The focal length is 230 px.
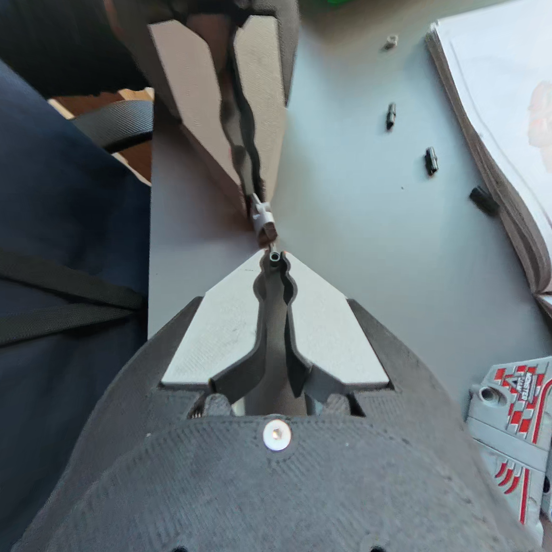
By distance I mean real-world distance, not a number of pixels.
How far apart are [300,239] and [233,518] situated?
0.452ft

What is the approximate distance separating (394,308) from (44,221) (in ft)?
0.76

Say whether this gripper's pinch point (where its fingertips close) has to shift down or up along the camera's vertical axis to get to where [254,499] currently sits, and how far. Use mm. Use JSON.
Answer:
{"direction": "down", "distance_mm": 54}

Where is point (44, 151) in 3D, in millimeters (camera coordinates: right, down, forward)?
(-165, -89, 165)

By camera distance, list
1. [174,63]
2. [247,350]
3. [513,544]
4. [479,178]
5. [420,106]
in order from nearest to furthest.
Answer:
[513,544] → [247,350] → [174,63] → [479,178] → [420,106]

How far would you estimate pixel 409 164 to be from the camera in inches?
5.96

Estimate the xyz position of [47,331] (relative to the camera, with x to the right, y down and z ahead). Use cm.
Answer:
(-14.1, 3.4, 14.3)

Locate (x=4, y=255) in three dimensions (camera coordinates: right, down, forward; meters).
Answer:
(-0.156, -0.012, 0.133)

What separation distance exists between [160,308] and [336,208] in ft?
0.47

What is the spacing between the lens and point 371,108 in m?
0.17

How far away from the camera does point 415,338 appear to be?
12.6 centimetres

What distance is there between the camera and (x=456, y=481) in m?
0.04

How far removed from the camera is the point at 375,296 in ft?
0.45

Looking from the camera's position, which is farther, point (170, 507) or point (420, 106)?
point (420, 106)

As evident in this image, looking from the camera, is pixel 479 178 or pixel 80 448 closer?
pixel 80 448

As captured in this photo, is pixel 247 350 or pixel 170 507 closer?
pixel 170 507

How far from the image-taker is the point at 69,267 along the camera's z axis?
6.44 inches

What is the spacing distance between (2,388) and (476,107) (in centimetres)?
31.3

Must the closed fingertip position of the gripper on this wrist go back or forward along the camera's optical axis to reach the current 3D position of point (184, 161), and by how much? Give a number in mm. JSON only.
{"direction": "forward", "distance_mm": 50}

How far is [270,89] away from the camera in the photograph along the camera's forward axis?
132 millimetres

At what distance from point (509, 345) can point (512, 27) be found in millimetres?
205

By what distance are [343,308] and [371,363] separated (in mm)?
25

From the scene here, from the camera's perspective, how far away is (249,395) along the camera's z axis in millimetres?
140

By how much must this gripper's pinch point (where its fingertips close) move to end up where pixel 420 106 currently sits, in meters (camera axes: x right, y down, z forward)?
(0.100, -0.102, 0.007)

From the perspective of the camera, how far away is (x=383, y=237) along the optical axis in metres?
0.14

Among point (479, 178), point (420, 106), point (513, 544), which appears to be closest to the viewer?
point (513, 544)

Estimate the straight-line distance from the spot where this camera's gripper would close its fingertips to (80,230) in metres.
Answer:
0.15
